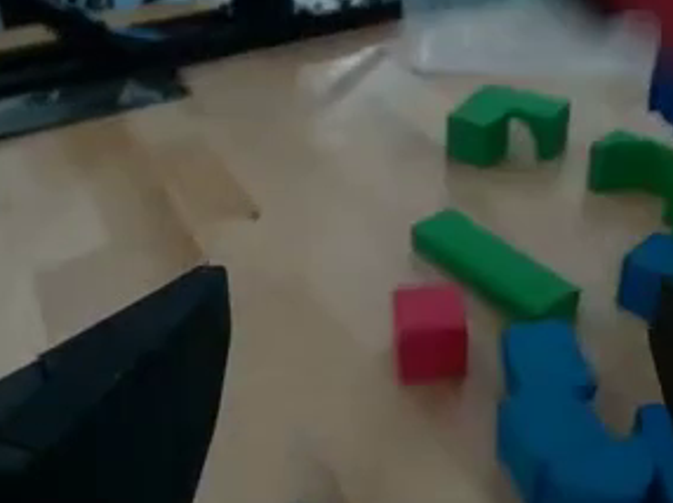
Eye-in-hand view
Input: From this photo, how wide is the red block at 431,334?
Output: 3.0 cm
